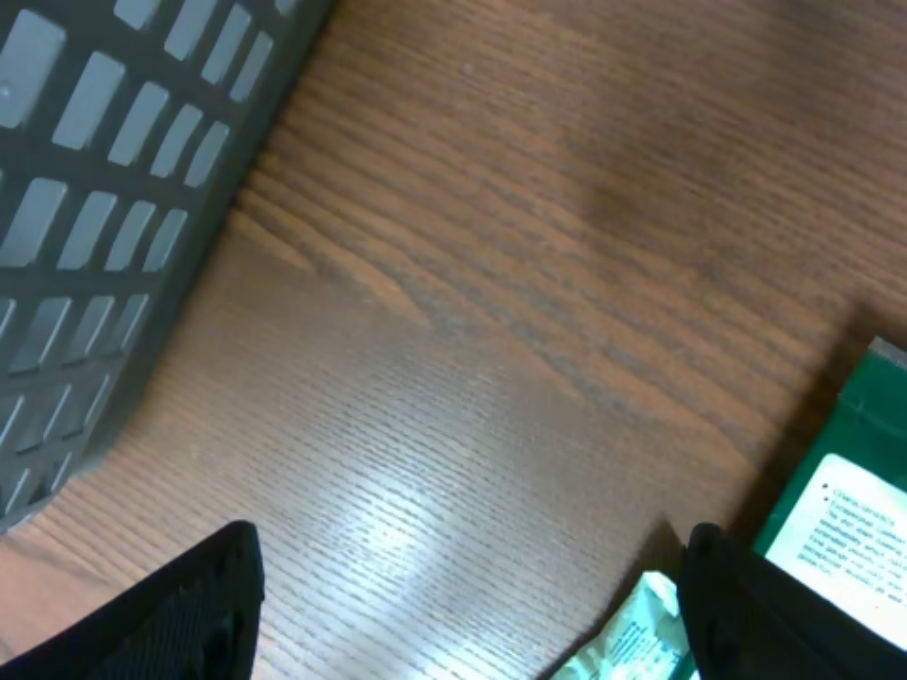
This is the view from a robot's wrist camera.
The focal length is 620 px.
[request] Seen in this image, does the gripper lie right or left of the grey basket at pixel [65, 116]?
[reply] right
[request] Suppose the gripper extends 5 cm forward. Do the fingertips end up beyond the point level with the grey basket at pixel [65, 116]? Answer yes or no.
[reply] No.
[request] Looking at the photo, should the gripper move up or down to decrease its distance from the grey basket at pixel [65, 116]?
[reply] up
